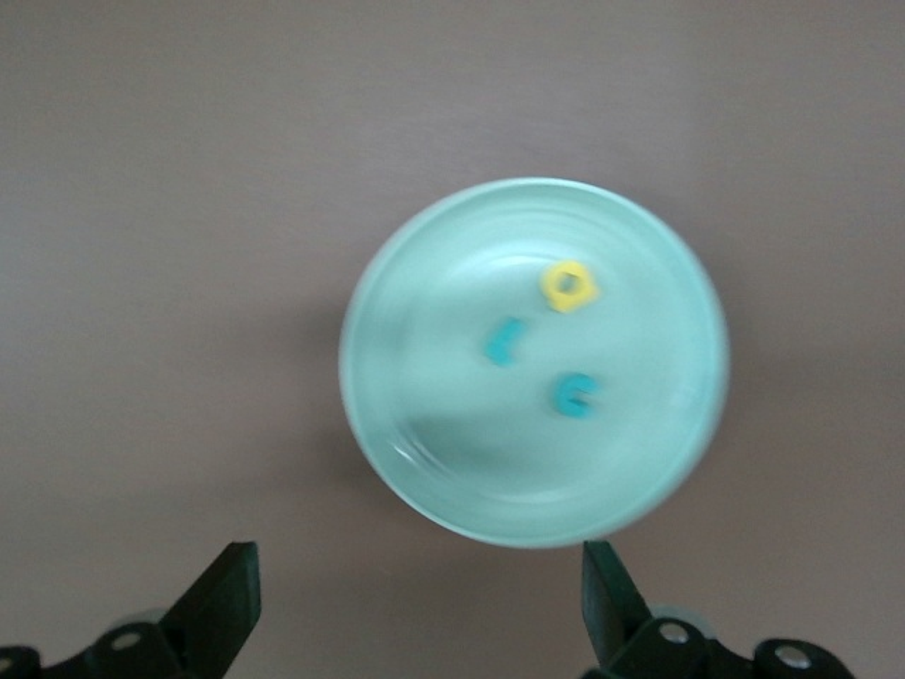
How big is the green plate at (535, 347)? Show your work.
Real size ≈ 20.1 cm
Opposite edges: (340, 362), (727, 362)
Apparent size = 727 - 340 = 387 px
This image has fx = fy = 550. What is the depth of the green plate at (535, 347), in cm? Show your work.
Distance = focal length * real size / apparent size = 550 * 20.1 / 387 = 28.6 cm
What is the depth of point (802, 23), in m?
0.273
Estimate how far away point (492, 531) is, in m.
0.305
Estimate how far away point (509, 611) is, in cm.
34.1
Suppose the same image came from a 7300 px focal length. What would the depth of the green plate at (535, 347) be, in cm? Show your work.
Distance = focal length * real size / apparent size = 7300 * 20.1 / 387 = 379.1 cm
